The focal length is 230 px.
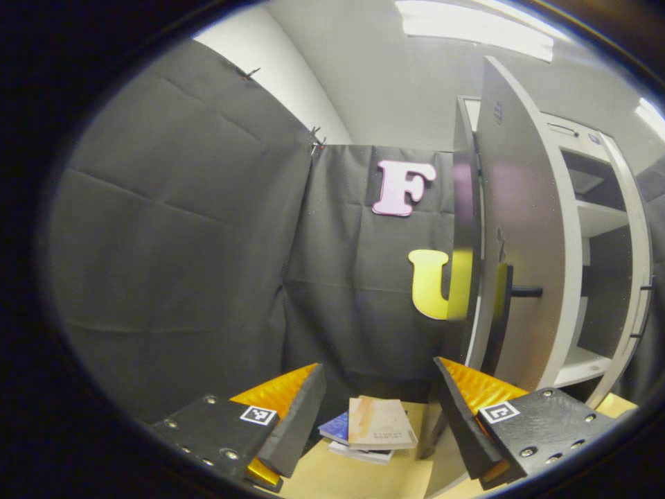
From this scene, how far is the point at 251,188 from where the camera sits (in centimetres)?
75.9

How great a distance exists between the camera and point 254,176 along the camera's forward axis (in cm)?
76.7

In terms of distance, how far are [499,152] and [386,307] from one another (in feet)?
2.219

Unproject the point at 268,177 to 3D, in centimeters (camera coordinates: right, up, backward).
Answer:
(-27.0, 32.6, -83.5)

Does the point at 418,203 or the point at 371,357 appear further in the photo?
the point at 418,203

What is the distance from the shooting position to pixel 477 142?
0.343m

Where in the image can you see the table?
[357,477]

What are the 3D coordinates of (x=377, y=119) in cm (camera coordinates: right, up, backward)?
(48.0, 187.0, -231.4)

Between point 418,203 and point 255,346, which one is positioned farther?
point 418,203

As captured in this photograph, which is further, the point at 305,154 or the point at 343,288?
the point at 305,154

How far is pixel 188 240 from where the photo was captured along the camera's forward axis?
541mm

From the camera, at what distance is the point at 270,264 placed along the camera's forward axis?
2.804ft

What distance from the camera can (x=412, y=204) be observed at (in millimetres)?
865

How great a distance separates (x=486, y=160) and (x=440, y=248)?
1.698 ft

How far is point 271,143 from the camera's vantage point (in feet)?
2.720

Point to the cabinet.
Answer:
[610,228]

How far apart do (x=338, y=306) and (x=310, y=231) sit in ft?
1.220

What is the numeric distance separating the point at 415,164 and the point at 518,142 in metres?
0.876

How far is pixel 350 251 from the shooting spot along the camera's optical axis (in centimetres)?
86.3
